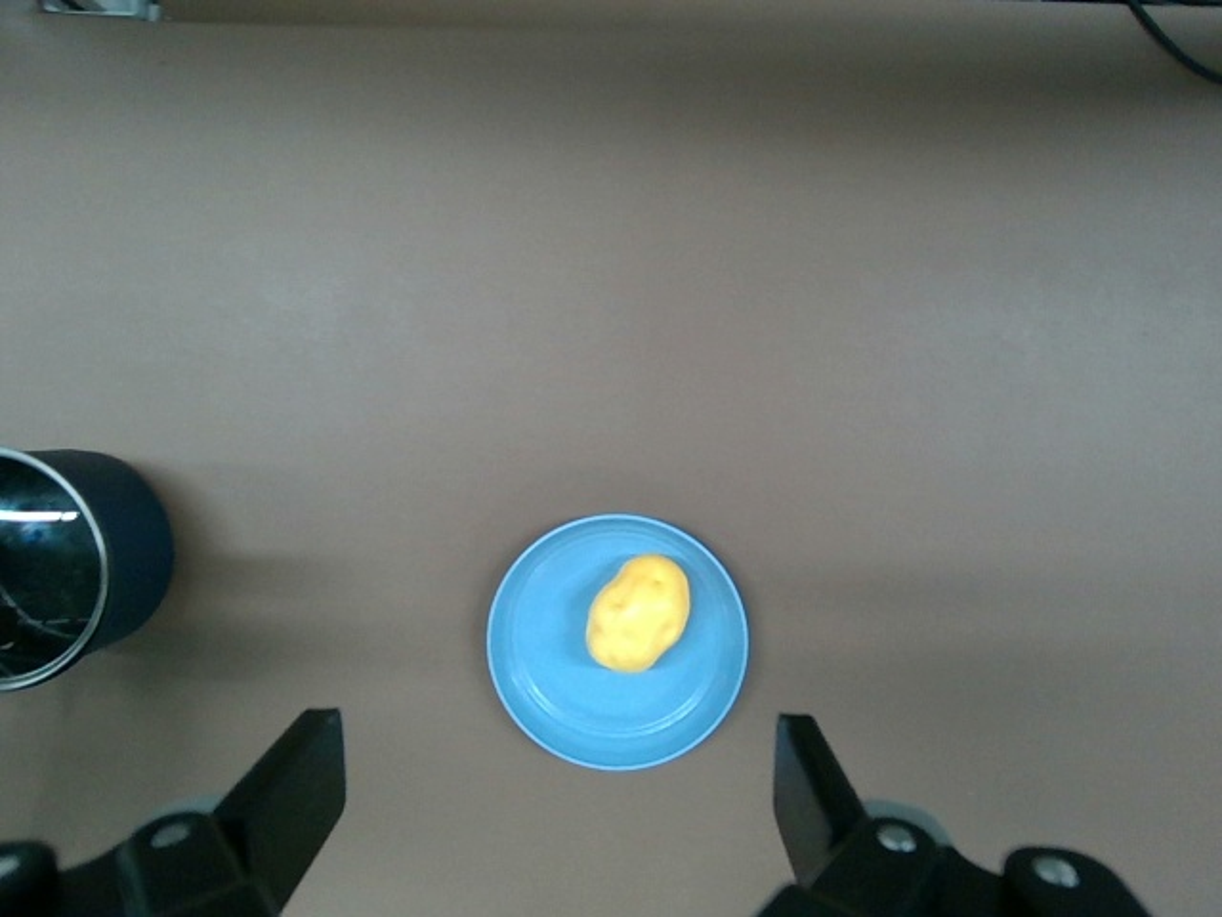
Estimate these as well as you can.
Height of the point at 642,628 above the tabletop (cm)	5.1
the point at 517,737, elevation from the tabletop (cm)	0.0
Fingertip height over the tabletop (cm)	41.8
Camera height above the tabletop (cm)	57.7
